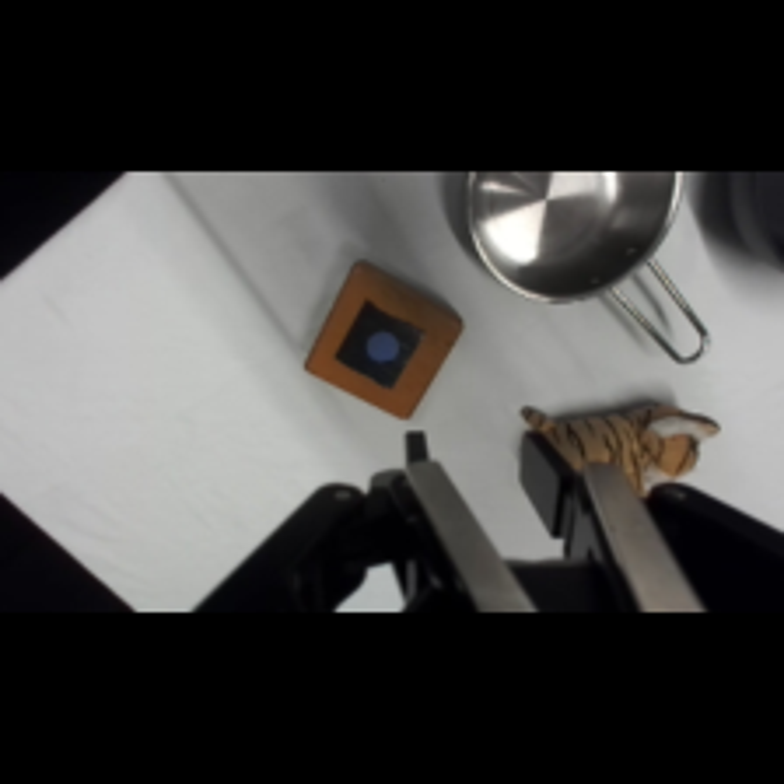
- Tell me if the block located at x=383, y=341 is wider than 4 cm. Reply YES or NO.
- YES
